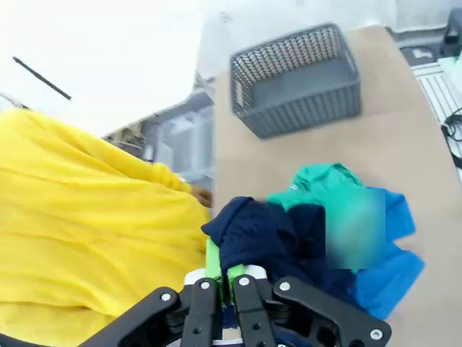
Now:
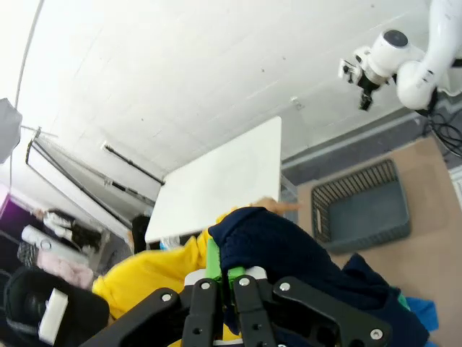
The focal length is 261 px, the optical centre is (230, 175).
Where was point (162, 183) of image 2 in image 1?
[69, 98]
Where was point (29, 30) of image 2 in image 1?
out of view
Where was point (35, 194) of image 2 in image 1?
out of view
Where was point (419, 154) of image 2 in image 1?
[366, 36]
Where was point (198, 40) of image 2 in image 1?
out of view
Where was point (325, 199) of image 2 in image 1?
[248, 76]
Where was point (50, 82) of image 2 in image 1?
out of view
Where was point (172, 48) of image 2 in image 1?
out of view
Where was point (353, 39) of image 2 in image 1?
out of view
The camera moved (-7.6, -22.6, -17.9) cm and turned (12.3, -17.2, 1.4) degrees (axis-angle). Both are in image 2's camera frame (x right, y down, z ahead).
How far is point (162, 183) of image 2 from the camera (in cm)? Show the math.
Match in image 1: (69, 98)
Lens distortion: too large to triangulate
Depth by eye ≈ 208.6 cm
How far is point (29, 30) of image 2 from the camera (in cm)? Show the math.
Match in image 1: out of view, so can't triangulate
Depth by eye ≈ 151.5 cm
